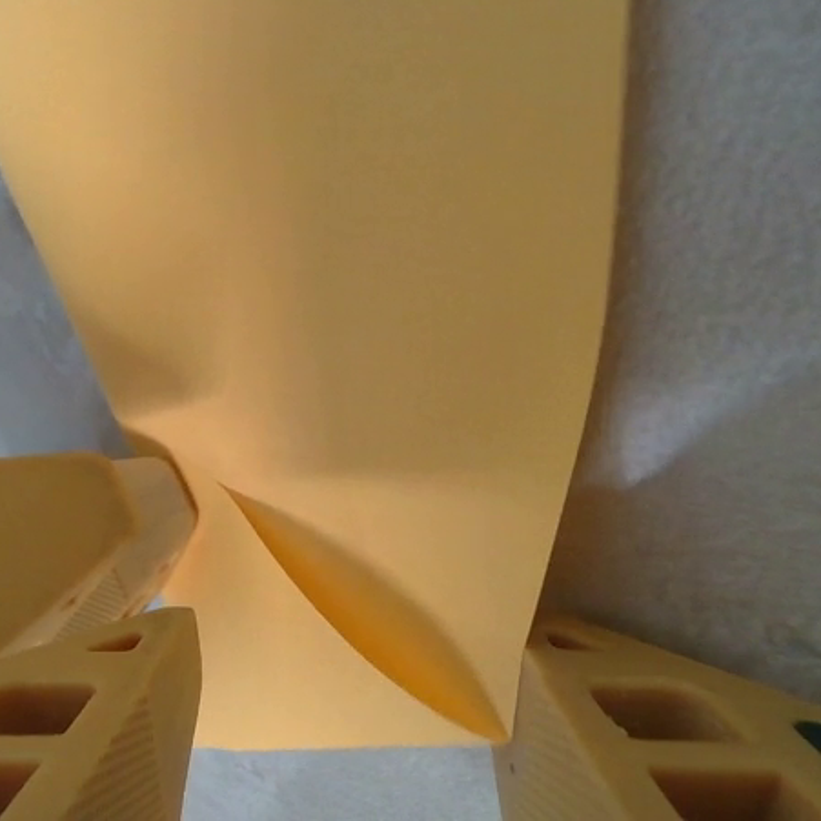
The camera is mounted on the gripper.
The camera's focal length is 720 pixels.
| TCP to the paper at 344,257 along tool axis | 1.4cm |
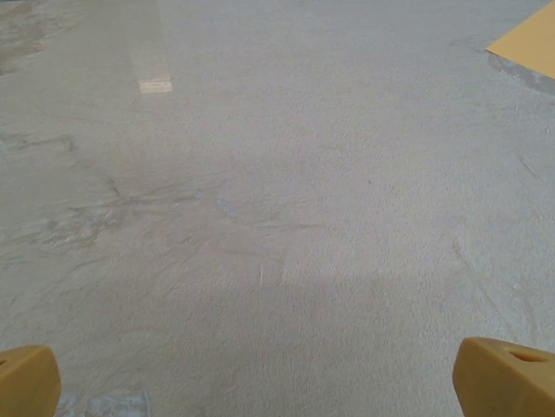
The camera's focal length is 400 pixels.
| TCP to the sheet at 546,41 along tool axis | 24.6cm |
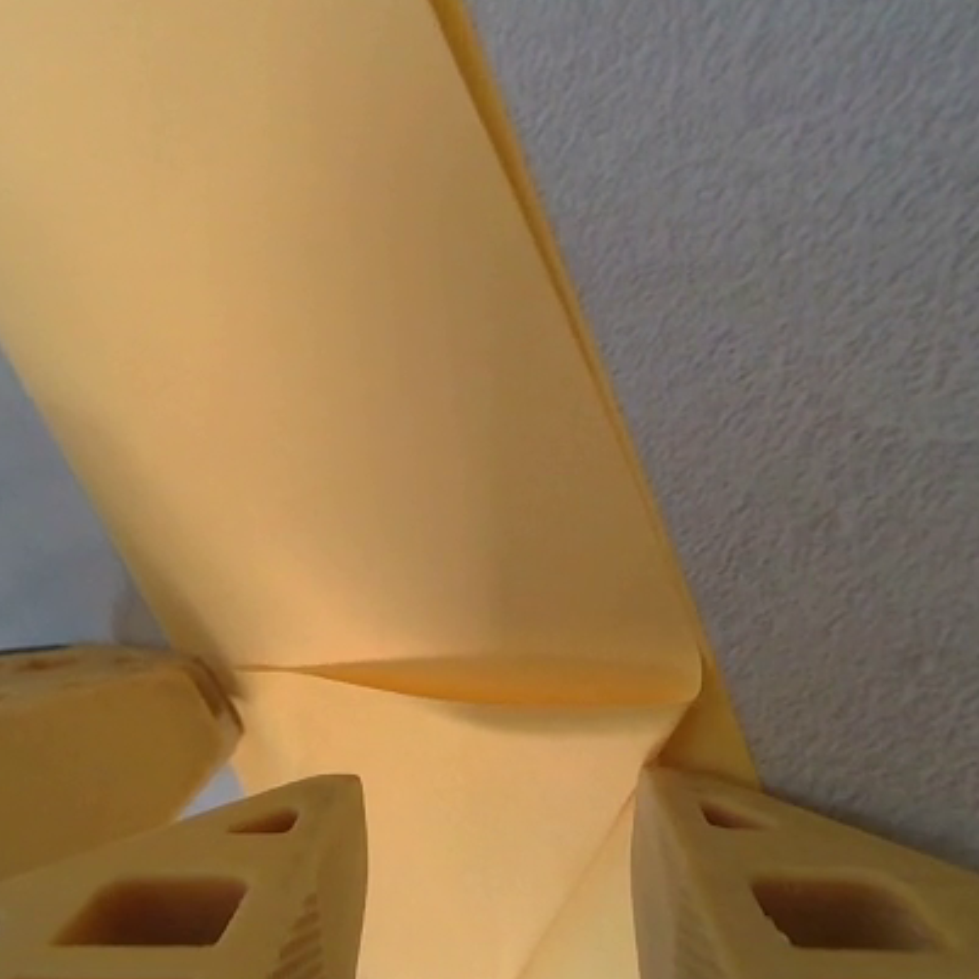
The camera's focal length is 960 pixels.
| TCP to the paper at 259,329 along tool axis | 3.0cm |
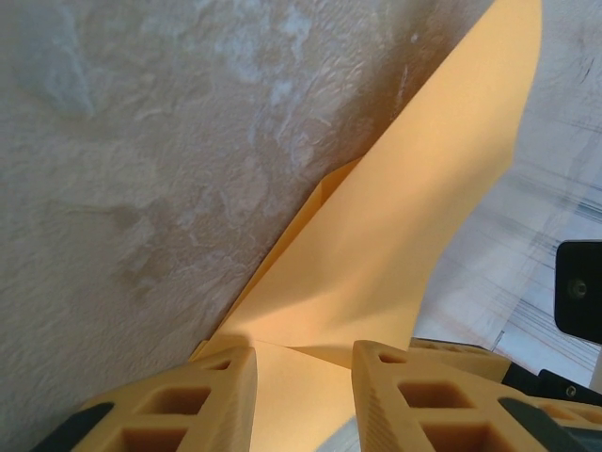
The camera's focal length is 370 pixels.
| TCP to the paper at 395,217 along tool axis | 3.2cm |
